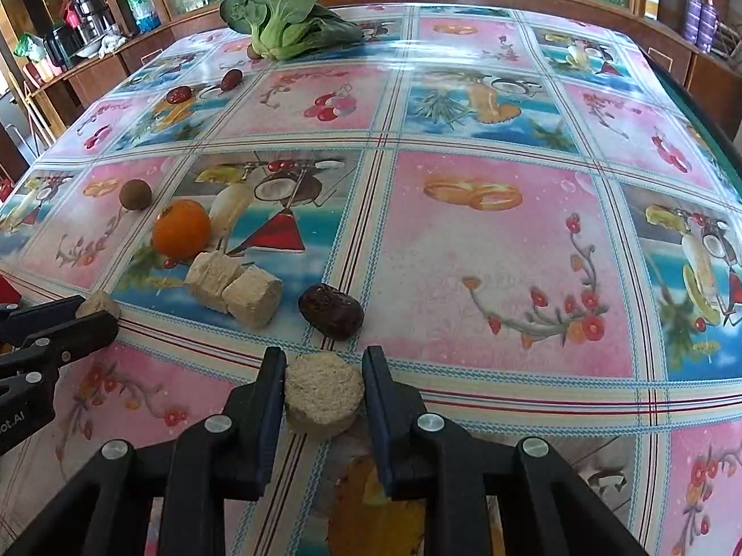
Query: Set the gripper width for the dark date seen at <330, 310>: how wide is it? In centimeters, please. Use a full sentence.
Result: The dark date seen at <330, 310> has a width of 1.7 cm.
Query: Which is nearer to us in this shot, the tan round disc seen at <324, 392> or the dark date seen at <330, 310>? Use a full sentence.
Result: Of the tan round disc seen at <324, 392> and the dark date seen at <330, 310>, the one in front from the camera's view is the tan round disc.
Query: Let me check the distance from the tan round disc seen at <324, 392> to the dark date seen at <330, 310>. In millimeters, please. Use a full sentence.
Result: Between the tan round disc seen at <324, 392> and the dark date seen at <330, 310>, the distance is 33 mm.
